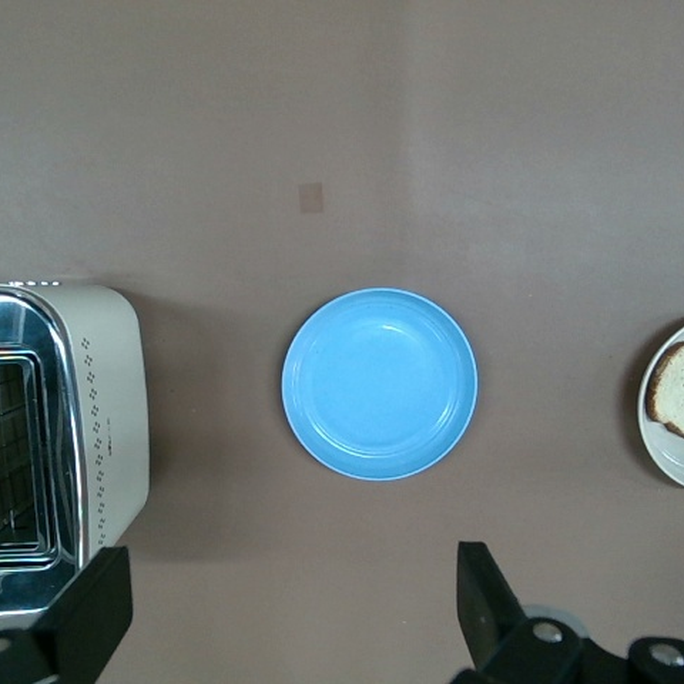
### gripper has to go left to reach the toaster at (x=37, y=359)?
Yep

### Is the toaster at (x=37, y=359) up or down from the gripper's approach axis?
Up

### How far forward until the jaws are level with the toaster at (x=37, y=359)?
228 mm

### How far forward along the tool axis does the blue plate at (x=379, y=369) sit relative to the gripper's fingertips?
411 mm

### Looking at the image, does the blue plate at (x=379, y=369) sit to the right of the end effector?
Yep

